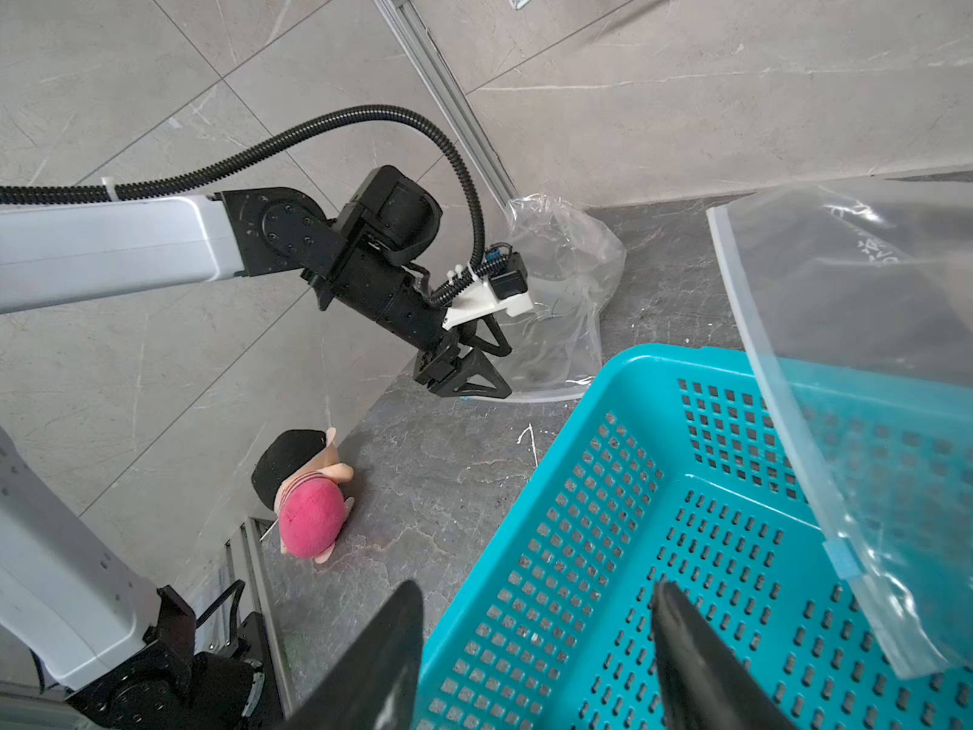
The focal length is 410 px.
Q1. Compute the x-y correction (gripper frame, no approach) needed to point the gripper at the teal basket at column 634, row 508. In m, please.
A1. The alignment correction needed for the teal basket at column 634, row 508 in the gripper's own frame is 0.066 metres right and 0.137 metres down.

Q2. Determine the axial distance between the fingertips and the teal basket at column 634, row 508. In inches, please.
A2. 6.6 inches along the approach axis.

